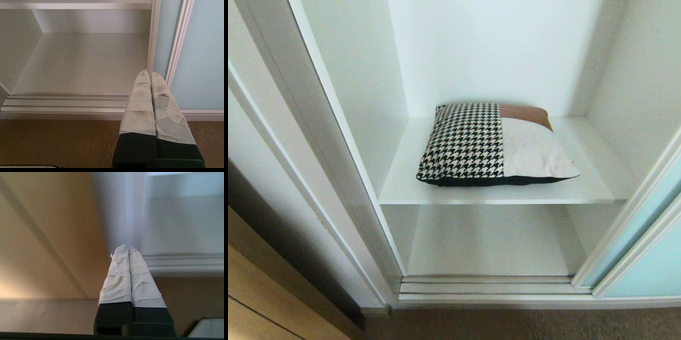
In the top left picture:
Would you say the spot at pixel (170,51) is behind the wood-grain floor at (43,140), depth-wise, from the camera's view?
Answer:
no
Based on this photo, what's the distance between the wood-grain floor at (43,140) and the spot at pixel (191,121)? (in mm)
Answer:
Just about 693 mm.
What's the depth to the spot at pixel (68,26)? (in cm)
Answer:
Roughly 107.7 cm from the viewpoint.
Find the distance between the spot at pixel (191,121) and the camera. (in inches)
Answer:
Its depth is about 31.1 in.
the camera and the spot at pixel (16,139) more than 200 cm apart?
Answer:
no
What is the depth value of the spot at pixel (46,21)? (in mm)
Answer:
I'd estimate 1061 mm.
